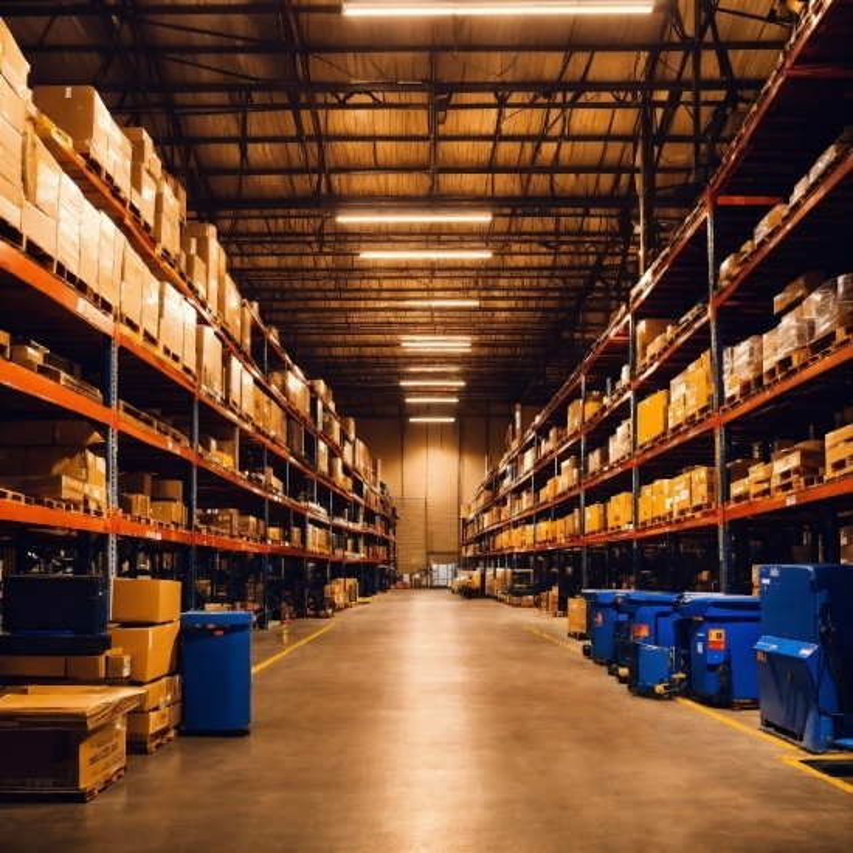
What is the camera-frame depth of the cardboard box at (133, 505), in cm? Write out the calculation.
Opposite edges: (119, 505), (150, 505)
Real size across the line of sight: about 33.6 cm
Apparent size = 150 - 119 = 31 px
Focal length: about 960 px
Depth = focal length * real size / apparent size = 960 * 33.6 / 31 = 1040.5 cm
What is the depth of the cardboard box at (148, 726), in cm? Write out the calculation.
Opposite edges: (127, 724), (169, 724)
Real size across the line of sight: about 27.9 cm
Apparent size = 169 - 127 = 42 px
Depth = focal length * real size / apparent size = 960 * 27.9 / 42 = 637.7 cm
